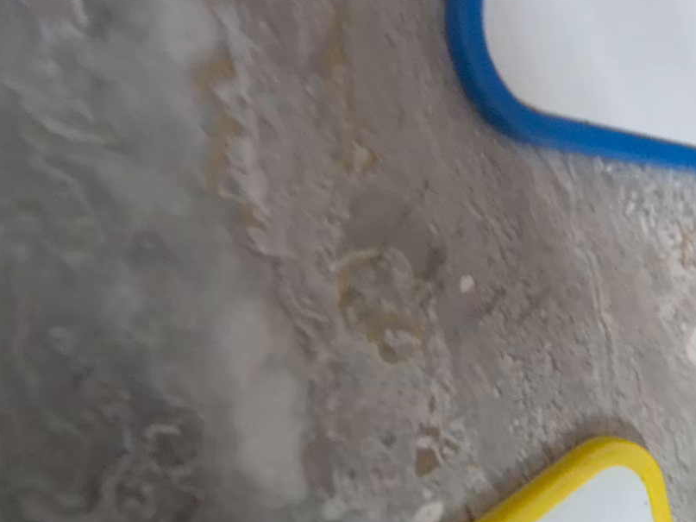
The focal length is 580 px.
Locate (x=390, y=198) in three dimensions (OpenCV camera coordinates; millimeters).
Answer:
(8, -10, 104)

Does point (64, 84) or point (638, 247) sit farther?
point (638, 247)

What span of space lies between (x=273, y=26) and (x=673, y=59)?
9.0 centimetres

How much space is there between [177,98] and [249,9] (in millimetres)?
17

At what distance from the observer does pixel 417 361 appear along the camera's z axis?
0.108 m

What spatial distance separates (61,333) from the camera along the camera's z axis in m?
0.091

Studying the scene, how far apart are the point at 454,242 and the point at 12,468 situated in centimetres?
7.2

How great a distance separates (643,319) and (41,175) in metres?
0.119

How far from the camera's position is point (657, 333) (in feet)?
0.424

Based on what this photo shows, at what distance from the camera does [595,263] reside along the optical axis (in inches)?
4.77

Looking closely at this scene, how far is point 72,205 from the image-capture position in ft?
0.296

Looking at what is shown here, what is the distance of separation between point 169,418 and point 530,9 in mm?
92

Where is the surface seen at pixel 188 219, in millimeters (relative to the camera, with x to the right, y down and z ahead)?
(-22, -6, 95)

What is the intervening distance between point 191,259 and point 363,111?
0.035m

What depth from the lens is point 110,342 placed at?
0.093 metres

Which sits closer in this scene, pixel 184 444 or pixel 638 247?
pixel 184 444

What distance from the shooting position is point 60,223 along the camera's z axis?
9.0 cm

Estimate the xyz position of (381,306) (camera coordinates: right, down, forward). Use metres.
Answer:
(0.007, 0.008, 0.105)

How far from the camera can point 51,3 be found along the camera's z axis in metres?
0.088

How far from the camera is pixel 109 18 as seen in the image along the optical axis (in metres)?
0.090

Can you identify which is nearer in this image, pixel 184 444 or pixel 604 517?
pixel 184 444
